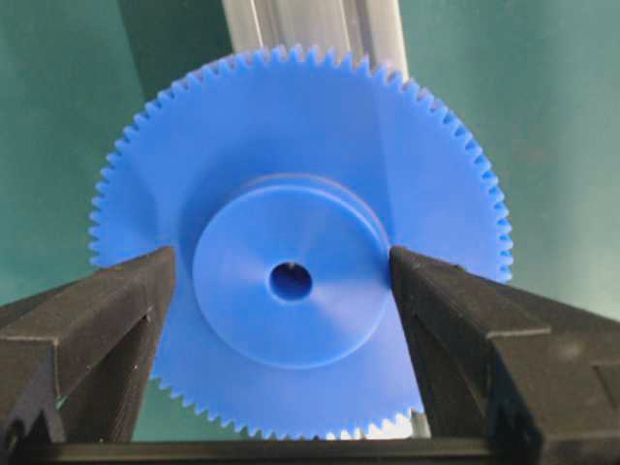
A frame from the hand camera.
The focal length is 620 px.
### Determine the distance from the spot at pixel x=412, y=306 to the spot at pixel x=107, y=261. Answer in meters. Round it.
0.09 meters

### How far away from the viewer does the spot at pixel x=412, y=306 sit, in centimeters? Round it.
14 centimeters

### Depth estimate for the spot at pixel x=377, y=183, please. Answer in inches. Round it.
6 inches

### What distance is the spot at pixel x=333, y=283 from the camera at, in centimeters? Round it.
15 centimeters

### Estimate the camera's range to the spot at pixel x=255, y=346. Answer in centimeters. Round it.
16 centimeters

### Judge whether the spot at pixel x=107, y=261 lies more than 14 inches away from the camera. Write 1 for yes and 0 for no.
0

